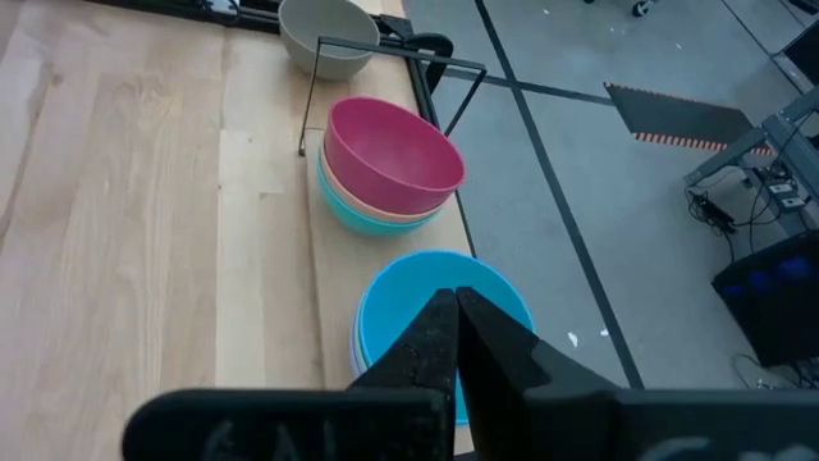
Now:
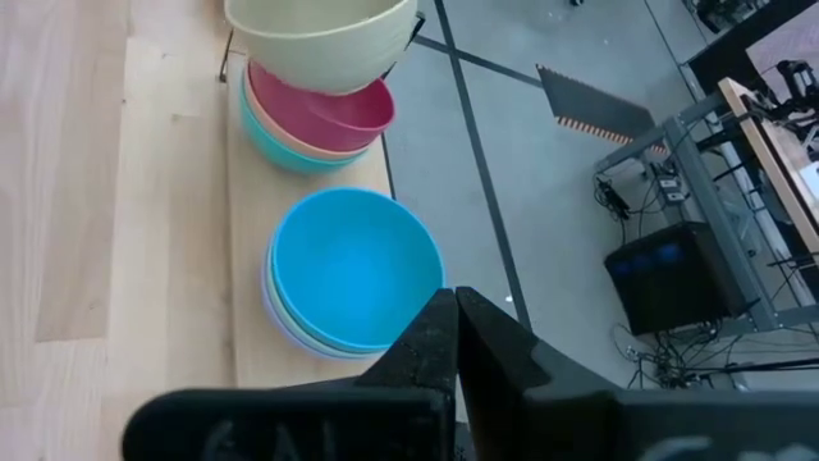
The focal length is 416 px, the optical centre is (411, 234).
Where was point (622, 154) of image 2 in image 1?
[717, 162]
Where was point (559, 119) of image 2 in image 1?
[637, 135]
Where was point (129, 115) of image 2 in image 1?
[224, 200]
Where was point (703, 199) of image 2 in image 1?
out of view
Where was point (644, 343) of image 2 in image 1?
[779, 376]
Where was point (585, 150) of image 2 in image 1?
[671, 163]
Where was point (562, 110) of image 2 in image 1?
[639, 125]
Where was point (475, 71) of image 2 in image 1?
[539, 99]
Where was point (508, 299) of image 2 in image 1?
[603, 333]
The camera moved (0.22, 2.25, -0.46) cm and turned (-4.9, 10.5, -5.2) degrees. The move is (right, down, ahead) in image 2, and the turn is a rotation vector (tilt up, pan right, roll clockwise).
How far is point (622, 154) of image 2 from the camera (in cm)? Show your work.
In image 1: (717, 162)
Lens distortion: small
Corrected for the turn = (717, 162) rotated by (4.9, -10.5, 5.2) degrees = (622, 157)
Disparity in y = 157 - 154 = 3 px, too small to triangulate
Estimated depth ≈ 253.5 cm
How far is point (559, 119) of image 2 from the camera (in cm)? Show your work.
In image 1: (637, 135)
Lens distortion: small
Corrected for the turn = (637, 135) rotated by (4.9, -10.5, 5.2) degrees = (559, 123)
Disparity in y = 123 - 119 = 4 px, too small to triangulate
Estimated depth ≈ 262.9 cm
